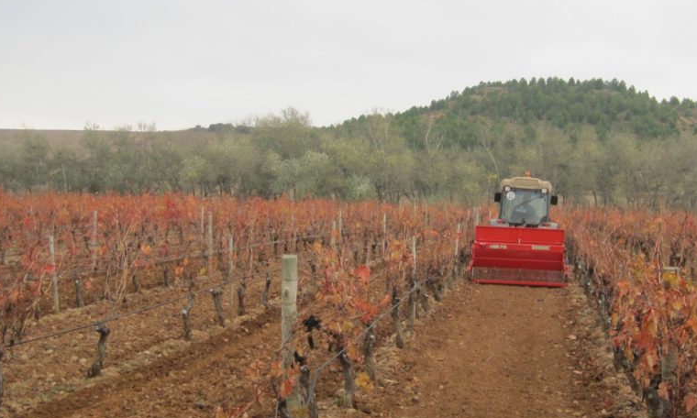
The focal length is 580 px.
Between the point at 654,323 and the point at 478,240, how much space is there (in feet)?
28.5

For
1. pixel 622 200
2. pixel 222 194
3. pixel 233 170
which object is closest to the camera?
pixel 222 194

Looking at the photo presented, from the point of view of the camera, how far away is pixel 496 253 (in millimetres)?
12106

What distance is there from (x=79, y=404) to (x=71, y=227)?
9.09 metres

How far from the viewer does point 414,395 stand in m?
5.97

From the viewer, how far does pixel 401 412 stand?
18.1ft

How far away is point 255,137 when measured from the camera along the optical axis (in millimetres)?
42180

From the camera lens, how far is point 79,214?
1631 centimetres

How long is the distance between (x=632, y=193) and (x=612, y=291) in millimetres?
34627

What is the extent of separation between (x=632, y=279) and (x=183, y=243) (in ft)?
37.4

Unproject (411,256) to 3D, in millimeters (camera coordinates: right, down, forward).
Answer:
(1079, 808, 9816)

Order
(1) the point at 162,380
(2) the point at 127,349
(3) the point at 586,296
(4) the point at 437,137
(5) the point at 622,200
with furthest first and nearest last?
1. (4) the point at 437,137
2. (5) the point at 622,200
3. (3) the point at 586,296
4. (2) the point at 127,349
5. (1) the point at 162,380

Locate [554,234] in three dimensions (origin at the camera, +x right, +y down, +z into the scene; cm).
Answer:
(425, 52, 1166)

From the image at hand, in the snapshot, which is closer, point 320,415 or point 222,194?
point 320,415

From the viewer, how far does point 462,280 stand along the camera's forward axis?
14.0 metres

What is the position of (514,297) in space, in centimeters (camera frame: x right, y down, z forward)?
(332, 177, 1135)

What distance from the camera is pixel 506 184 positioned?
45.9ft

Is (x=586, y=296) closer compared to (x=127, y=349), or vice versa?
(x=127, y=349)

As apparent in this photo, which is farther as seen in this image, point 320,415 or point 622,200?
point 622,200

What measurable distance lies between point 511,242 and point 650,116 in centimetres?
6692

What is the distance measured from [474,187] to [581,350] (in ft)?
95.3

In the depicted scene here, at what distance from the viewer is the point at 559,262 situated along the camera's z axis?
39.5ft

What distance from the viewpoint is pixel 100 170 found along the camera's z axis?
39.8 meters
